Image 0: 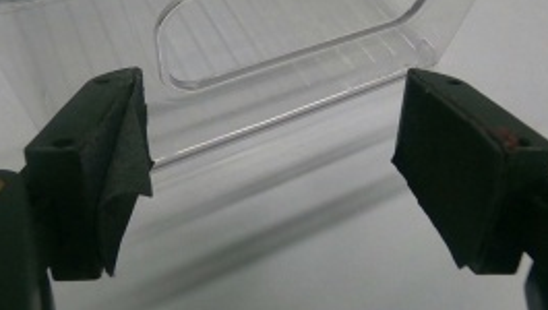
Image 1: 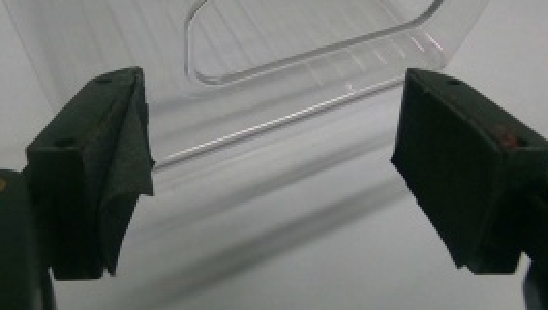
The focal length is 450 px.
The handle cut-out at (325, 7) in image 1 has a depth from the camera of 20.2 cm.
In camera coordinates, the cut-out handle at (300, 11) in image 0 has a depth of 19.8 cm.
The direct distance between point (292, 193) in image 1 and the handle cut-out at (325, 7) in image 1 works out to 9.6 cm.
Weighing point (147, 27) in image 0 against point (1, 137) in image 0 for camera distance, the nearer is point (147, 27) in image 0.
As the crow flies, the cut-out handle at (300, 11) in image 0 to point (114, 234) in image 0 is 14.4 cm.
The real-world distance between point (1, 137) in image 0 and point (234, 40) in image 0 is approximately 9.5 cm.
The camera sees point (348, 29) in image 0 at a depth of 19.6 cm.
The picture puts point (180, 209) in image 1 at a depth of 14.3 cm.
